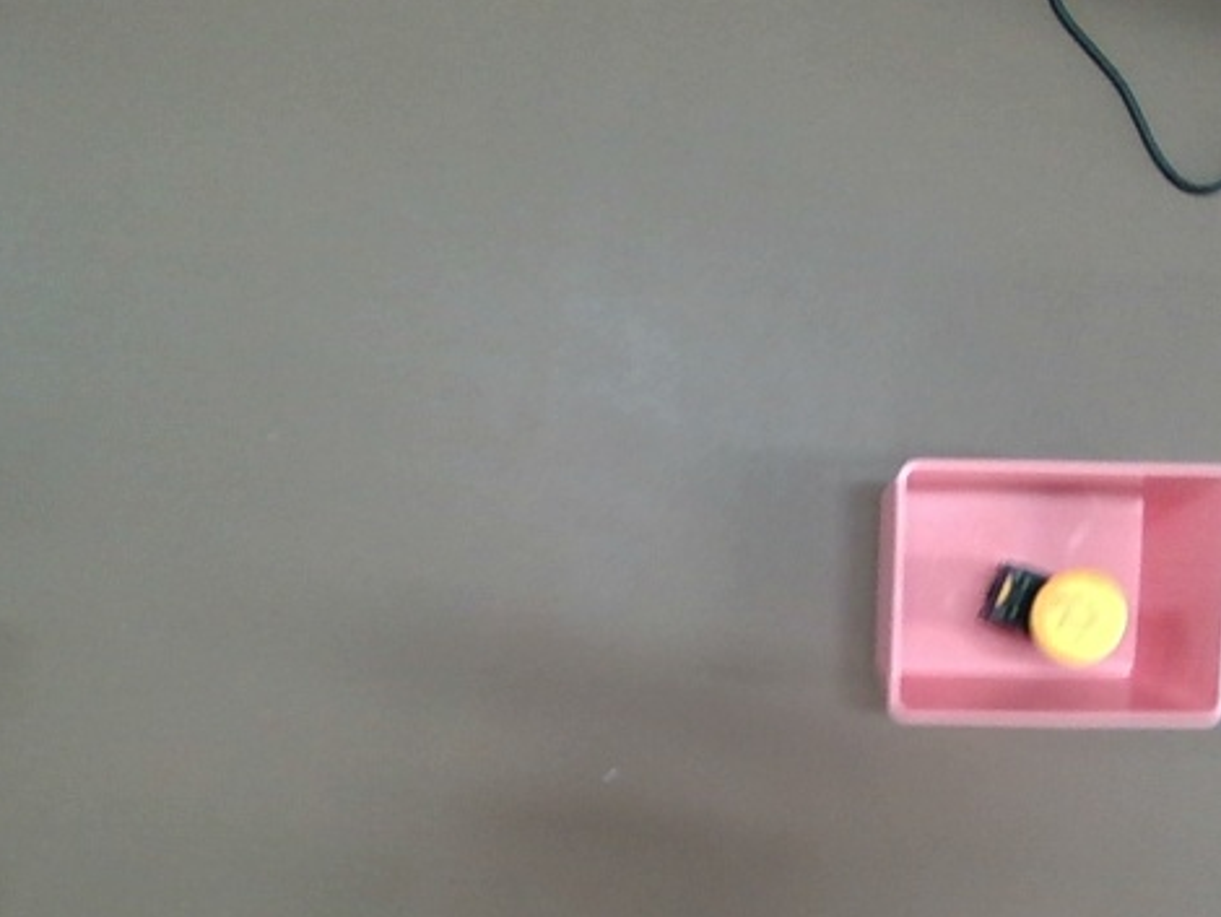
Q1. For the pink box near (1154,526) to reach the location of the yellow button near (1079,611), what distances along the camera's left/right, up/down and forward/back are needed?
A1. left 6 cm; down 4 cm; back 7 cm

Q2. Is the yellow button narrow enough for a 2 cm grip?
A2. no

